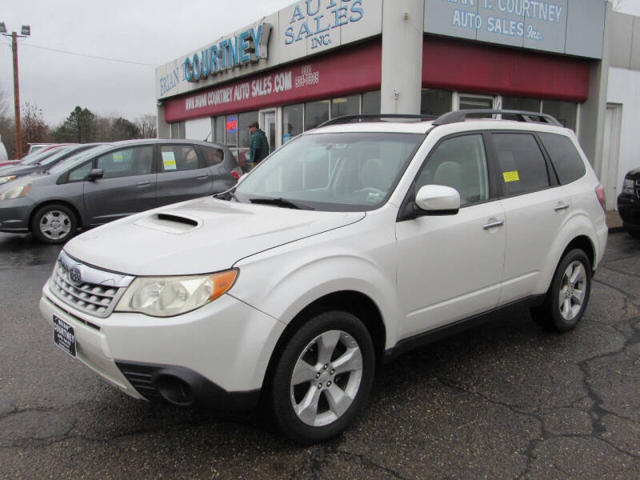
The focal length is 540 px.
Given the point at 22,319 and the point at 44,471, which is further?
the point at 22,319

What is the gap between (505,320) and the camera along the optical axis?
4918 millimetres

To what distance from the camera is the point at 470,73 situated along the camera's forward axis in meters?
10.6

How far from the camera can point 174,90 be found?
19797 mm

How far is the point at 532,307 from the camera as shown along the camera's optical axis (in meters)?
4.36

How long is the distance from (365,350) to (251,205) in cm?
117

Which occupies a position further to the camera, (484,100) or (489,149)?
(484,100)

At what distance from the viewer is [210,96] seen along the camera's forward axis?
17469 mm

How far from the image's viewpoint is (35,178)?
27.3 feet

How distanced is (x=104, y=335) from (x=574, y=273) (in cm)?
370

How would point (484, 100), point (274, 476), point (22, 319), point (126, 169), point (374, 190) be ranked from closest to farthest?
point (274, 476) < point (374, 190) < point (22, 319) < point (126, 169) < point (484, 100)

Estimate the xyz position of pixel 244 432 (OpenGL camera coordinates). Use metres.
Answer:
(-0.41, -1.05, -2.93)

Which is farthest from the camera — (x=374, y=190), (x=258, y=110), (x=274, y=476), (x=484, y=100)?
(x=258, y=110)

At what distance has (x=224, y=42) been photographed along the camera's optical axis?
14.9 m

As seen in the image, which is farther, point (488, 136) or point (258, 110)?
point (258, 110)

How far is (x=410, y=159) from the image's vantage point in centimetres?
325

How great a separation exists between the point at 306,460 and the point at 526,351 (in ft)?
7.29

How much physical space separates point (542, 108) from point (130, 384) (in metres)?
11.8

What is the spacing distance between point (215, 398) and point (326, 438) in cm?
73

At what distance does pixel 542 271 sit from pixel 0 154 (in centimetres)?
2095

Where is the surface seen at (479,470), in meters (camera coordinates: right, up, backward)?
(0.78, -1.12, -2.60)

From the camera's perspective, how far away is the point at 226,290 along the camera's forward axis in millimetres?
2381

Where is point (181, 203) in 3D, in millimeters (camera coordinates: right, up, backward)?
(-985, 258, -3805)
